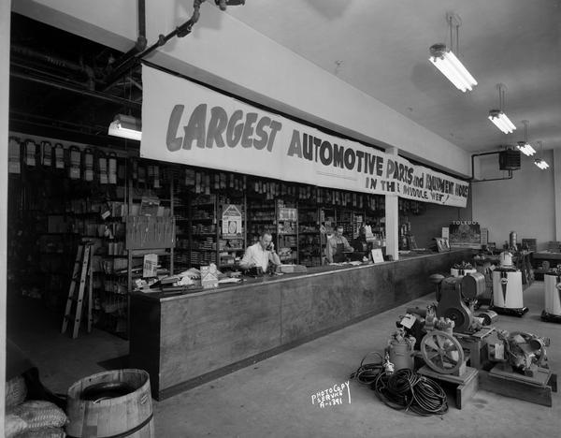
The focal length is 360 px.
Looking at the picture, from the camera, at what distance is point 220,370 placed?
143 inches

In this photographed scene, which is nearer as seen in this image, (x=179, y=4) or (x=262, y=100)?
(x=179, y=4)

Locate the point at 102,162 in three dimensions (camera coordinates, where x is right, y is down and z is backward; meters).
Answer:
(-2.46, -0.78, -4.99)

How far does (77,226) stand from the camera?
618 cm

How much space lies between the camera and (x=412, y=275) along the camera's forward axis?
7301mm

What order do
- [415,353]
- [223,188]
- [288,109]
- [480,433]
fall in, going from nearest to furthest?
[480,433], [415,353], [288,109], [223,188]

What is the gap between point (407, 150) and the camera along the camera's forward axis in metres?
7.03

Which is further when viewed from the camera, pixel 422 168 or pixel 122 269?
pixel 422 168

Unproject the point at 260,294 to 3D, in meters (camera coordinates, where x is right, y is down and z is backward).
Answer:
(-0.23, 0.85, -4.07)

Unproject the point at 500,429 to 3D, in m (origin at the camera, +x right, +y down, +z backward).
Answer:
(1.66, 1.58, -2.73)

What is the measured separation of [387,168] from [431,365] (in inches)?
145

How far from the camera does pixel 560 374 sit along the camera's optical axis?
3631mm

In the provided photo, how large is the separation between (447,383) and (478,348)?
1.95 ft

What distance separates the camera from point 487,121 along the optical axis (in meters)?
7.44

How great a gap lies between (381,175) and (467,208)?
7.12m

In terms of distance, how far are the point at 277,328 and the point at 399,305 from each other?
350cm

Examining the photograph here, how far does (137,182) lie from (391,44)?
4040 millimetres

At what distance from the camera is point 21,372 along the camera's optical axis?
171 centimetres

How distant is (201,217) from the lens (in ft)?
23.0

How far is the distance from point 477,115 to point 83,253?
293 inches

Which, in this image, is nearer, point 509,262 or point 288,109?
point 288,109

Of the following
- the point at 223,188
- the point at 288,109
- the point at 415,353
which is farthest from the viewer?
the point at 223,188

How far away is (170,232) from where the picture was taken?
533 centimetres
